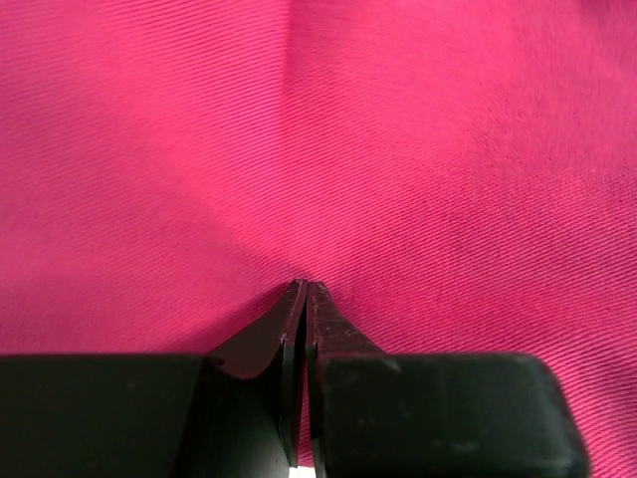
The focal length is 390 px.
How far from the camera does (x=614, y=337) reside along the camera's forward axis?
0.399 ft

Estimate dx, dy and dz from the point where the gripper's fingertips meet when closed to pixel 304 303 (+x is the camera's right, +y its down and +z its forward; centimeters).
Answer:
(0.1, 0.1, -3.3)

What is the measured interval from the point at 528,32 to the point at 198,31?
12.5 centimetres

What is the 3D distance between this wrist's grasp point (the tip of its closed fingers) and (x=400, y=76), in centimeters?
8.9

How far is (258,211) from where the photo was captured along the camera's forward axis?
137mm

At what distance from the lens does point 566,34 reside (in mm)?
149

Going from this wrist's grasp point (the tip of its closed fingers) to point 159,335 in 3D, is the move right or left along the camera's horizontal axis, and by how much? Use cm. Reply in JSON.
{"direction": "left", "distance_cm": 4.7}

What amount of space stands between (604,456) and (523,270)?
59 millimetres

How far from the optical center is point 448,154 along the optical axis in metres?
0.143

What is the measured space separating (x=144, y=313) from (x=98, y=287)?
0.018m

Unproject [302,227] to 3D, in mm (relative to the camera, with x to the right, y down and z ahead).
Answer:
(-7, -6, 139)

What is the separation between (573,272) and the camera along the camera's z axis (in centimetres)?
13.0

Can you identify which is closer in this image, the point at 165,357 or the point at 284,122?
the point at 165,357

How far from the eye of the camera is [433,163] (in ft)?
0.467

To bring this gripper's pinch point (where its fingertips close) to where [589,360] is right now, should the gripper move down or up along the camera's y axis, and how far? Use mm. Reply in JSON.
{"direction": "down", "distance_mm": 20}

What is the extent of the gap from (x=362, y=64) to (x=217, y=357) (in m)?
0.123

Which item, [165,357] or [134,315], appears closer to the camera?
[165,357]

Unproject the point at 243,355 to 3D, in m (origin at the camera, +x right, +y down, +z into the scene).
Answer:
(-0.015, 0.022, 0.077)

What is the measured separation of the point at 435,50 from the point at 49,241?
15.6 centimetres

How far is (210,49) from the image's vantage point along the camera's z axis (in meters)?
0.137

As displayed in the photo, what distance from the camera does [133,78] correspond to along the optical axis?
0.133m

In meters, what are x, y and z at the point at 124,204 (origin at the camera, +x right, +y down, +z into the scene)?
(-0.067, -0.014, 0.133)

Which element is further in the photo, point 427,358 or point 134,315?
point 134,315

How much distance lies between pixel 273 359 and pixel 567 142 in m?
0.133

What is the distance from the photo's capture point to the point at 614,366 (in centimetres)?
11.9
